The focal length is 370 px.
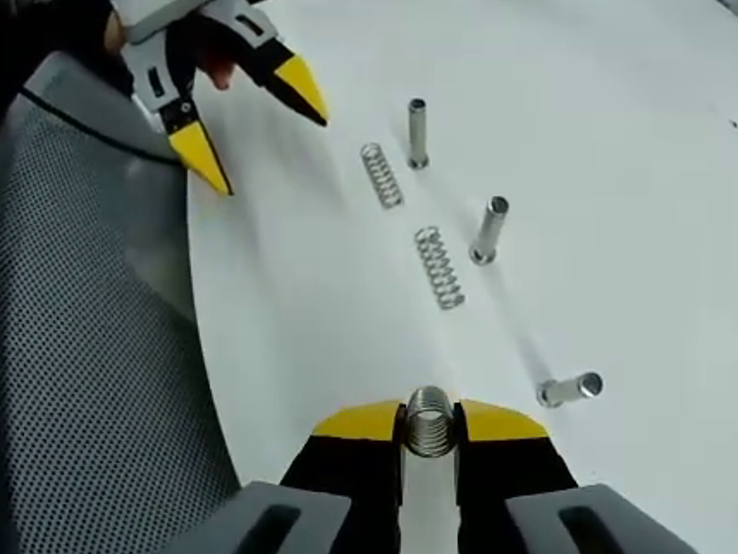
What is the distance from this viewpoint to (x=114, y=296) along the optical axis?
21.3 cm

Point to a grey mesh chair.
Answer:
(78, 353)

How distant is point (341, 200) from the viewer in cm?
25.8

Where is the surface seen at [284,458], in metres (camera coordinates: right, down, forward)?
(-0.052, 0.108, 0.194)

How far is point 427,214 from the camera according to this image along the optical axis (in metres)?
0.24

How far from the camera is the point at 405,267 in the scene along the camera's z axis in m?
0.23

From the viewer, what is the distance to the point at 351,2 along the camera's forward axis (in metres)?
0.39

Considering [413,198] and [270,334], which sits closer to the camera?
[270,334]

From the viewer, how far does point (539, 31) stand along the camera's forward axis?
324mm

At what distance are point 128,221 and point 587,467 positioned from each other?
361 mm

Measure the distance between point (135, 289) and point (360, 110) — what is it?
0.775ft

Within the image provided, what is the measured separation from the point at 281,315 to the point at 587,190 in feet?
0.78

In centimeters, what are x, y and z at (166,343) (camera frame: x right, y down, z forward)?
(-15.1, 5.1, 23.8)

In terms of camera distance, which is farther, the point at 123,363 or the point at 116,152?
the point at 116,152

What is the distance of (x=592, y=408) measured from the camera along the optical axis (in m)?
0.18

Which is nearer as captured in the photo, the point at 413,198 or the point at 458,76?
the point at 413,198

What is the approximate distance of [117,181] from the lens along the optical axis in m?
0.24

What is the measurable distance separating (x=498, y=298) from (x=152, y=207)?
0.28 metres
